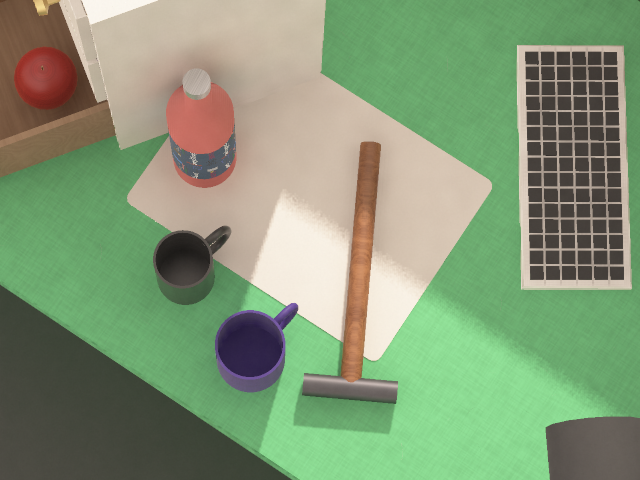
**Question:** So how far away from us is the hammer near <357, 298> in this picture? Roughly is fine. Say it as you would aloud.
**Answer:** Two hundred sixty-seven centimetres

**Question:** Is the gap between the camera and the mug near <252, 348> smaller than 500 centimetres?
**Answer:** Yep

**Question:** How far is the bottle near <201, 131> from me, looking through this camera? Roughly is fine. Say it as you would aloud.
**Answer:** Two hundred fifty-three centimetres

